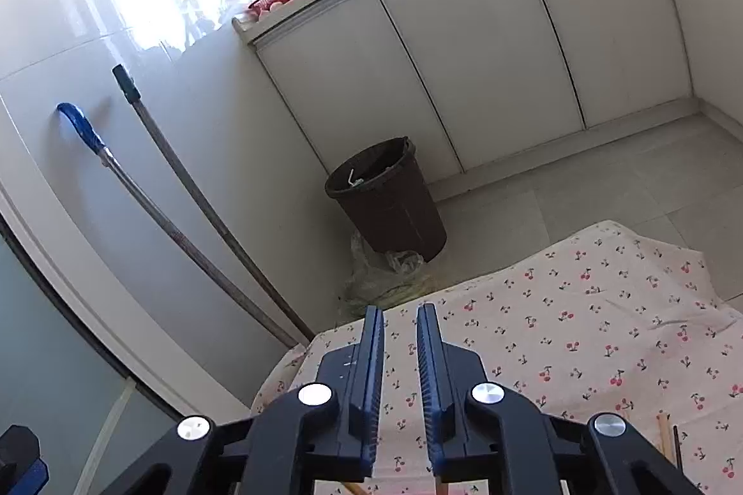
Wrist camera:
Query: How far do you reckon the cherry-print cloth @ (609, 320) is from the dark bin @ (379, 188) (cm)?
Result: 65.1
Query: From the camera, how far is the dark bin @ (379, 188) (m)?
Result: 0.931
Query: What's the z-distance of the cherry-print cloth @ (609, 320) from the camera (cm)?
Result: 36.9
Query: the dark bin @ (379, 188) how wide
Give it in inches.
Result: 8.4
